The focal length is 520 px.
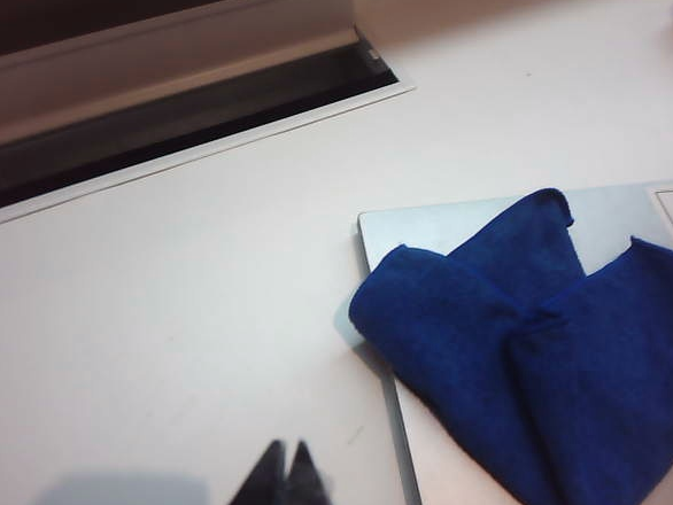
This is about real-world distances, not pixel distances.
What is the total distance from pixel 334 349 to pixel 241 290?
80 mm

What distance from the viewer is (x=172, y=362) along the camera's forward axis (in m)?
0.346

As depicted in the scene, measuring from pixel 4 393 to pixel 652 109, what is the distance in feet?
1.871

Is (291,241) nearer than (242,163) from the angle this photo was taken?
Yes

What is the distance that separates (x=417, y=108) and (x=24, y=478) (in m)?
0.404

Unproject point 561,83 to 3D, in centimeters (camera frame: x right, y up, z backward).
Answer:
(21.4, 16.1, -49.7)

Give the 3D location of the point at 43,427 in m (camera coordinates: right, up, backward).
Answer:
(-0.180, -0.108, -0.323)

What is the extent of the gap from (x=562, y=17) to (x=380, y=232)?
0.355m

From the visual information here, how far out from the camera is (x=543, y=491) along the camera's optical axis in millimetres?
279

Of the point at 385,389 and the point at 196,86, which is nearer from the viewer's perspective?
the point at 385,389

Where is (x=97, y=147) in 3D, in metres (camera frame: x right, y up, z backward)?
(-0.201, 0.088, -0.440)

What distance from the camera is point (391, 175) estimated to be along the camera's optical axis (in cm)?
43.4

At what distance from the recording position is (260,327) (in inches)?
14.15

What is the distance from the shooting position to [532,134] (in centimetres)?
46.1

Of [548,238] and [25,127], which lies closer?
[548,238]

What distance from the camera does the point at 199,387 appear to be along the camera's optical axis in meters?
0.337

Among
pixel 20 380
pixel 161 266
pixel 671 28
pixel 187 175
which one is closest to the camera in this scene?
pixel 20 380

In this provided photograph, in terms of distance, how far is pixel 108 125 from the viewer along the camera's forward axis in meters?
0.453

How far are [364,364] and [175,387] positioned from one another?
124 mm

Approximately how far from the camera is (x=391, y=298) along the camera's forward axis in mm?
317

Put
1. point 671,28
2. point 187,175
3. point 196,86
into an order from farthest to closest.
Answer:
point 671,28
point 196,86
point 187,175

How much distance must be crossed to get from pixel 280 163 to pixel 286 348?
0.163m

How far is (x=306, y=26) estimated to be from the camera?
0.510 m
